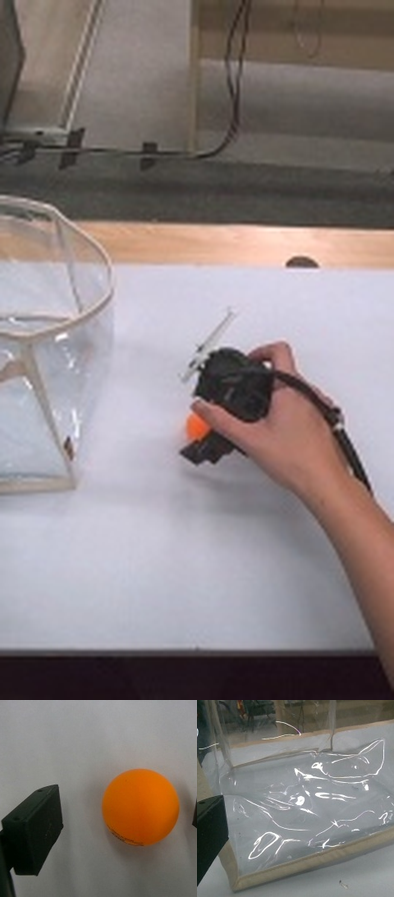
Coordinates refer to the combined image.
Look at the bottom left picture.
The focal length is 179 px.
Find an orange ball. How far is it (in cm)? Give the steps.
Pixel: (140, 808)
Endpoints: (102, 807), (179, 807)
Size in the image = 179 − 102 = 77 px
True size ≈ 3.7 cm
Distance = focal length × true size / size in the image = 179 × 3.7 / 77 = 8.6 cm
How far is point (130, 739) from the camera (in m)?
0.119
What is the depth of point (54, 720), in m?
0.125
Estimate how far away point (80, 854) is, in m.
0.116
